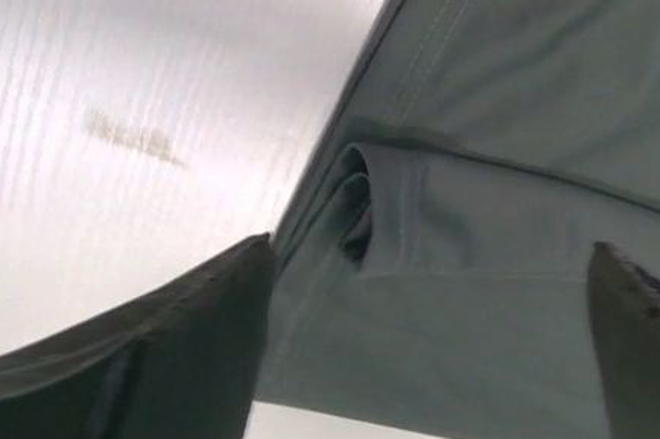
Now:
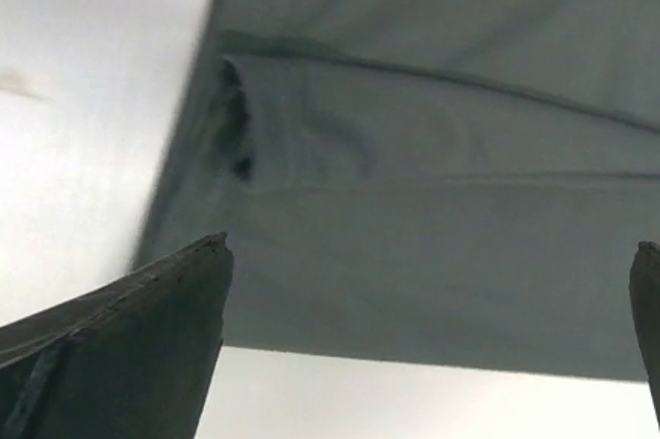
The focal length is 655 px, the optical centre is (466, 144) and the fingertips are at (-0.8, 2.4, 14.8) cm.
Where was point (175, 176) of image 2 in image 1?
[287, 247]
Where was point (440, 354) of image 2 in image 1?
[504, 438]
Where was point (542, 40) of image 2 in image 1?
[652, 148]
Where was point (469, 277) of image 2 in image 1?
[546, 367]
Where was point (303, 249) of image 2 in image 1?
[395, 327]
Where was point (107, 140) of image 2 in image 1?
[233, 208]
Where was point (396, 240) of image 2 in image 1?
[483, 327]
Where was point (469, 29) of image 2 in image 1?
[584, 133]
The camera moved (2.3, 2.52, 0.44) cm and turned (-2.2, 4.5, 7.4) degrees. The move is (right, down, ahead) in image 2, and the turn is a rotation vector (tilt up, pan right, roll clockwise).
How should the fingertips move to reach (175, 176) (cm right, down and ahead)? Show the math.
Match in image 1: (287, 247)
Lens distortion: small
Corrected for the turn = (287, 247) rotated by (2.2, -4.5, -7.4) degrees = (245, 249)
Disparity in y = 249 - 176 = 73 px
Pixels from centre = 249 - 144 = 105 px
Depth = (focal length · move down - pixels from centre · move ahead) / disparity = (655 · 2.52 - 105 · 0.44) / 73 = (1650.6 - 46.2) / 73 = 1604.4 / 73 = 22.0 cm
Right of the camera = (x - centre x) · depth / focal length = (175 - 466) · 22.0 / 655 = -9.8 cm
Down from the camera = (y - centre y) · depth / focal length = (176 - 144) · 22.0 / 655 = 1.1 cm
Offset = (right, down, depth) - fingertips = (-9.8, 1.1, 22.0) - (-0.8, 2.4, 14.8) = (-9.0, -1.3, 7.2) cm
Is that point where the fingertips would close? no
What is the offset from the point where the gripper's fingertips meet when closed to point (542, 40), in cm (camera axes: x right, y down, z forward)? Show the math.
Match in image 1: (652, 148)
Lens distortion: small
Corrected for the turn = (652, 148) rotated by (2.2, -4.5, -7.4) degrees = (595, 103)
Disparity in y = 103 - 40 = 63 px
Pixels from centre = 103 - 144 = -41 px
Depth = (focal length · move down - pixels from centre · move ahead) / disparity = (655 · 2.52 - (-41) · 0.44) / 63 = (1650.6 - (-18.04)) / 63 = 1668.64 / 63 = 26.5 cm
Right of the camera = (x - centre x) · depth / focal length = (542 - 466) · 26.5 / 655 = 3.1 cm
Down from the camera = (y - centre y) · depth / focal length = (40 - 144) · 26.5 / 655 = -4.2 cm
Offset = (right, down, depth) - fingertips = (3.1, -4.2, 26.5) - (-0.8, 2.4, 14.8) = (3.9, -6.6, 11.7) cm
Is that point where the fingertips would close? no
